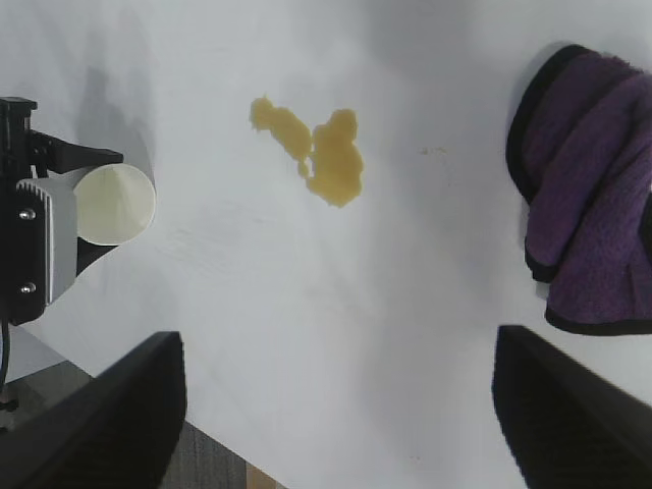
Prompt: How far back from the point at (x=428, y=281) is the point at (x=185, y=291) along the optical axis?
Response: 12.9 cm

Prompt: The point at (x=613, y=340) and the point at (x=365, y=102): which one is nearer to the camera?
Response: the point at (x=613, y=340)

Prompt: So how far is the point at (x=613, y=340) from the point at (x=428, y=281)?
Response: 9.3 cm

Prompt: Hey, which is nearer the camera, the point at (x=117, y=447) or the point at (x=527, y=268)?
Response: the point at (x=117, y=447)

Prompt: i need the depth for the point at (x=208, y=465)
Response: 168.6 cm

Prompt: What's the distance between the point at (x=208, y=465) and the point at (x=527, y=268)?
Response: 167.4 cm

